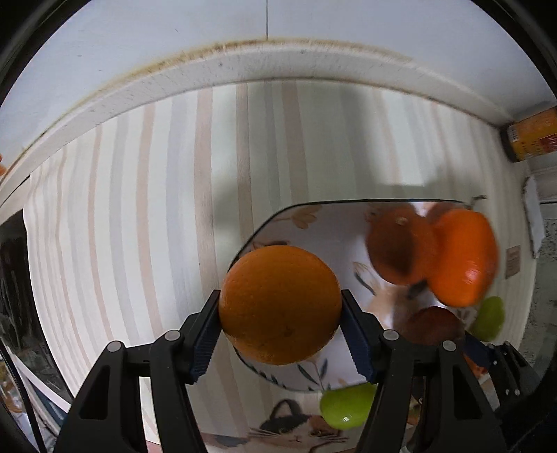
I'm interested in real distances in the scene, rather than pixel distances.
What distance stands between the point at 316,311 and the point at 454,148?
0.832 feet

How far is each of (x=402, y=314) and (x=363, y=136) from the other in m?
0.171

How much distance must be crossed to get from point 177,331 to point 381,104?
0.811 feet

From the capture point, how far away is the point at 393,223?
0.124 metres

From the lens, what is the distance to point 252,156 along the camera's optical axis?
0.551 ft

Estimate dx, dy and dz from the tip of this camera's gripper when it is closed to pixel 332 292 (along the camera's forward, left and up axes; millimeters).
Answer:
(-41, -23, 11)

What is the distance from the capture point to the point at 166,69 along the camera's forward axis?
124 millimetres

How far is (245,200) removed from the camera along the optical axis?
169 mm

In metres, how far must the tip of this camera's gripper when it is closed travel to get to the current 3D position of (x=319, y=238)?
0.054

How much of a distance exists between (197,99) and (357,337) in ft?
0.732

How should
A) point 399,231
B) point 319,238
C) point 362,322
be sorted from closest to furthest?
point 362,322, point 399,231, point 319,238

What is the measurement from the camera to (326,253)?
164 millimetres

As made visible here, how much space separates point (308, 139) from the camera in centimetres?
16.9

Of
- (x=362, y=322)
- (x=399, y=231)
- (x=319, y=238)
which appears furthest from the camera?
(x=319, y=238)

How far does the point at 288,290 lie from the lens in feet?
0.275

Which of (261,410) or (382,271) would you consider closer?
(382,271)

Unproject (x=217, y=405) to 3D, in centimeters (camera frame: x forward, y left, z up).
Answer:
(17.1, 6.8, -18.3)

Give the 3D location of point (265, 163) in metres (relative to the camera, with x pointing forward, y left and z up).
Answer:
(0.169, 0.012, 0.060)

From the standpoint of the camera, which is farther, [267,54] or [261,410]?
[261,410]

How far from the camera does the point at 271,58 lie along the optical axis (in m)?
0.136

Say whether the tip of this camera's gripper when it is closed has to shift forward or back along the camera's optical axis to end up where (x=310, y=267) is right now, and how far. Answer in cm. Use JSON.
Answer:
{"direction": "back", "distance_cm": 4.0}

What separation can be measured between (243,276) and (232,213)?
0.091 m

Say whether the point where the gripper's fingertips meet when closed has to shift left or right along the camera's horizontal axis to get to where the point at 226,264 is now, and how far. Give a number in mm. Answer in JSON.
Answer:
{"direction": "left", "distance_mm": 44}

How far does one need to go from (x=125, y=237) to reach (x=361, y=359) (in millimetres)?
207

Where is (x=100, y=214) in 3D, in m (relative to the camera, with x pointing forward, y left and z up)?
(0.163, 0.186, 0.024)

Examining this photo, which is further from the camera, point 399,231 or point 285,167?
point 285,167

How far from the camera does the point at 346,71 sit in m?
0.153
